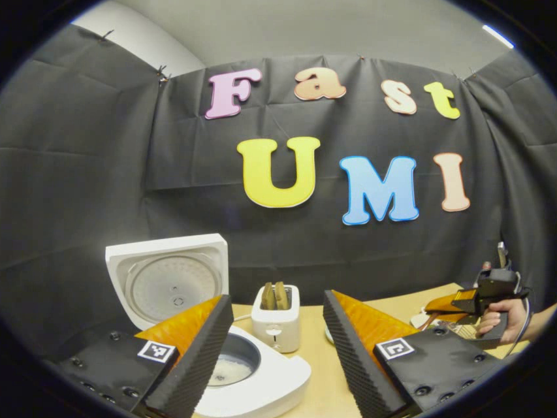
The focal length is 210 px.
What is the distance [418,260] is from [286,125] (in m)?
0.936

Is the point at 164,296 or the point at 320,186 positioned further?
the point at 320,186

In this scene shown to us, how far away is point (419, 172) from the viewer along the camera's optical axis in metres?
0.763

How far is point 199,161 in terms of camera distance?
2.972ft

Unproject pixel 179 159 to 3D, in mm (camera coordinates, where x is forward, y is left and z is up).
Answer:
(912, 485, 277)

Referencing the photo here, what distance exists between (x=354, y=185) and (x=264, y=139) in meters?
0.451

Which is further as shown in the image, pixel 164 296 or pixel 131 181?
pixel 131 181

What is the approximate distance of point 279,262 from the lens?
885 millimetres

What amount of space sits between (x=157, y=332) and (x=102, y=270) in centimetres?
86.1

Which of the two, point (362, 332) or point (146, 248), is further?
point (146, 248)

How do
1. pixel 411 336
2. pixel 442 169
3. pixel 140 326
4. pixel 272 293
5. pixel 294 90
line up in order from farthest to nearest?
pixel 294 90 → pixel 442 169 → pixel 272 293 → pixel 140 326 → pixel 411 336

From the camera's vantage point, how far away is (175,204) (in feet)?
2.963

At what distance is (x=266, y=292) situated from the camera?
59.9 centimetres

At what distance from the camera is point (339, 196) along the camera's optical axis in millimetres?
836

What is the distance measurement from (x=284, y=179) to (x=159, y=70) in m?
1.192

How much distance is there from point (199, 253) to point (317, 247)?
0.575 m

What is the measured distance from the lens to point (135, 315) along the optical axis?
0.299 metres

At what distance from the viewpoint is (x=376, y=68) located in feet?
2.557

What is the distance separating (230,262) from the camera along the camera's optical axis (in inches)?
35.45

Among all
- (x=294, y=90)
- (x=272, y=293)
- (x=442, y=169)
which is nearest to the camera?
(x=272, y=293)

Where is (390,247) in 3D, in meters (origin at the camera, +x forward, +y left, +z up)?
(0.809, -0.495, -0.195)

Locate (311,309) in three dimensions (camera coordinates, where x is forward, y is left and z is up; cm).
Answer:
(78.4, -14.1, -48.7)

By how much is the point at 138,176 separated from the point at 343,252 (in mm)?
1045
